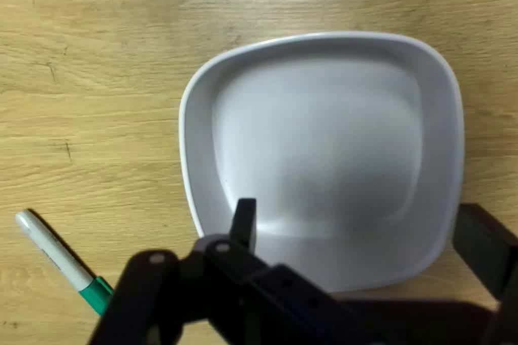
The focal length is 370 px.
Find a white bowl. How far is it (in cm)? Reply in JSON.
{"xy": [322, 111], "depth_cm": 28.6}
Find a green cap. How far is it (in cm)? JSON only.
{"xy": [96, 293], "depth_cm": 34.9}
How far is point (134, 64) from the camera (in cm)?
28.0
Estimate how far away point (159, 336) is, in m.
0.091
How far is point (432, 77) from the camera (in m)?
0.239
